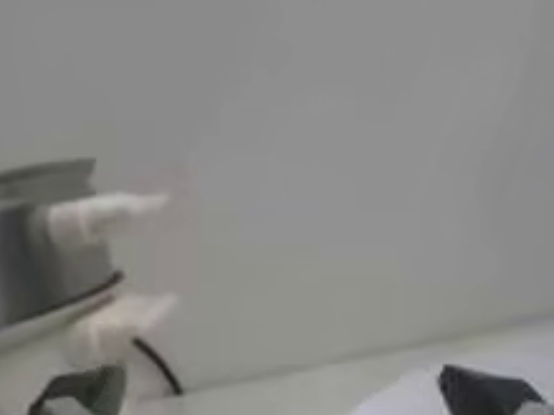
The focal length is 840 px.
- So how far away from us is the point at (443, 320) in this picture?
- 769 mm.
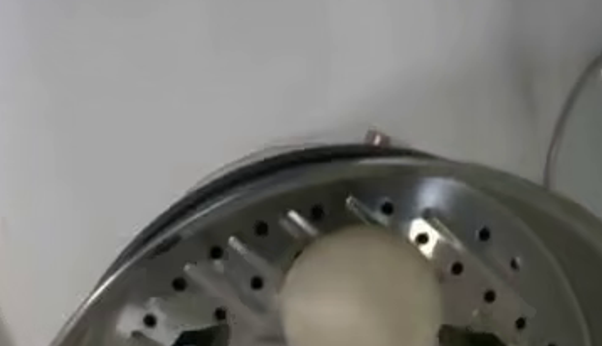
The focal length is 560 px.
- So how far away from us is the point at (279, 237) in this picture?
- 264 mm.
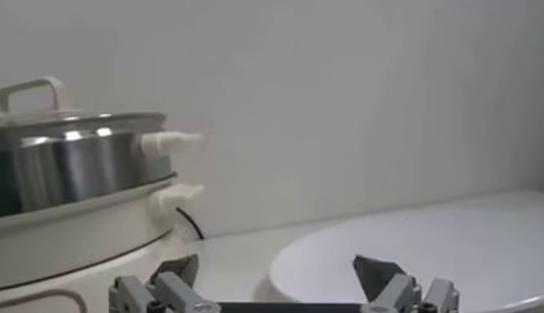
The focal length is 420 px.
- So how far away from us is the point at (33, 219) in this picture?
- 334 mm.
